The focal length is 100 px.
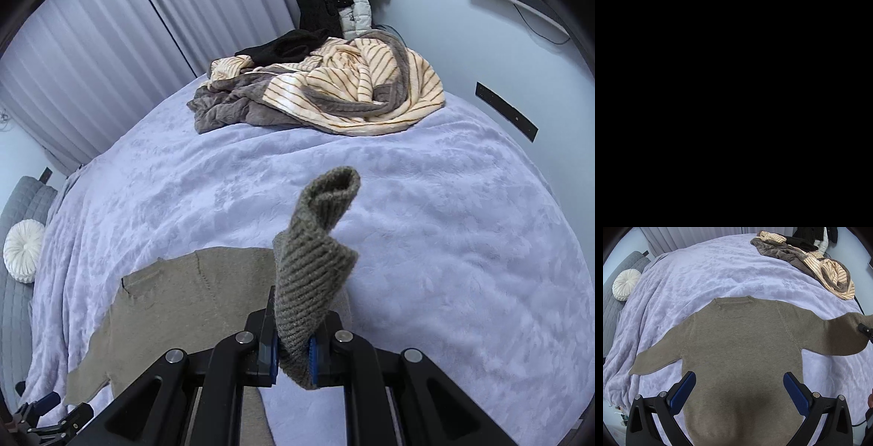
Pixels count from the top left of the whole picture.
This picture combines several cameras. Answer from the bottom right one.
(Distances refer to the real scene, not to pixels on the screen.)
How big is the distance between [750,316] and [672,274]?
699mm

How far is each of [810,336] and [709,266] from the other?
638mm

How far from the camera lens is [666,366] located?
330mm

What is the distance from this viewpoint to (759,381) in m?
0.275

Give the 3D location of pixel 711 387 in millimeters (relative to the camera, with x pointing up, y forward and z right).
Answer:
(-155, 283, -79)

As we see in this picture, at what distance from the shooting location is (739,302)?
14.68 inches

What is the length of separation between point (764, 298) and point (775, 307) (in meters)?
0.061

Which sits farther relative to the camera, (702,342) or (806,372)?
(702,342)

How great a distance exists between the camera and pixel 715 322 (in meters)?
0.357

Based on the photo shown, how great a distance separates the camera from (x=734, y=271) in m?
0.438

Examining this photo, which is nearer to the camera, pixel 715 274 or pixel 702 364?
pixel 702 364

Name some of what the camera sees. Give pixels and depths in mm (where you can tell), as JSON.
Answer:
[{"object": "taupe sweater", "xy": [743, 348], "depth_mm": 319}, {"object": "lavender blanket", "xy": [704, 268], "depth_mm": 514}, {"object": "round white cushion", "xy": [626, 284]}]

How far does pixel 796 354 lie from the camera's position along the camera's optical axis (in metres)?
0.284

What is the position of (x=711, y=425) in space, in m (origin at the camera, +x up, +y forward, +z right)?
(-0.279, 0.230, -0.085)

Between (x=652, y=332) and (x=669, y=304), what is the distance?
16.8cm

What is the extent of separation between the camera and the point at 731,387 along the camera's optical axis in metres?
0.279

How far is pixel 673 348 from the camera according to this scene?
1.125 feet

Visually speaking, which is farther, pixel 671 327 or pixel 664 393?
pixel 671 327
